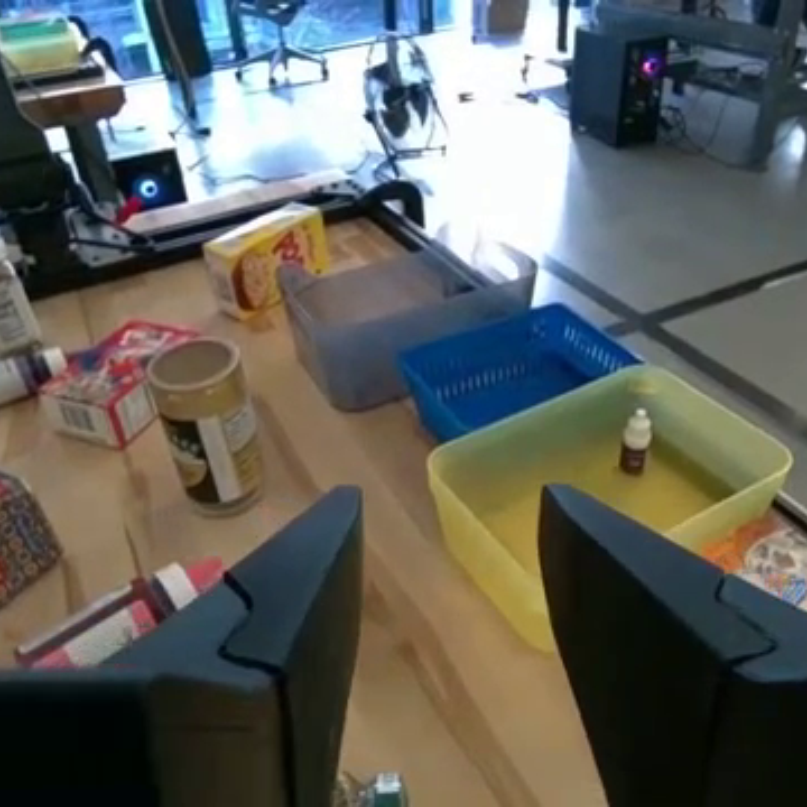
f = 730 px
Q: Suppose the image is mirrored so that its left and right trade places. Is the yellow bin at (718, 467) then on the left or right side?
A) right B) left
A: B) left
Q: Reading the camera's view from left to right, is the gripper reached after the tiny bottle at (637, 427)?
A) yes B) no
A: B) no
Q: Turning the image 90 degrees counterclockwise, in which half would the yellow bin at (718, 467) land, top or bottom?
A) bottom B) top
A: B) top
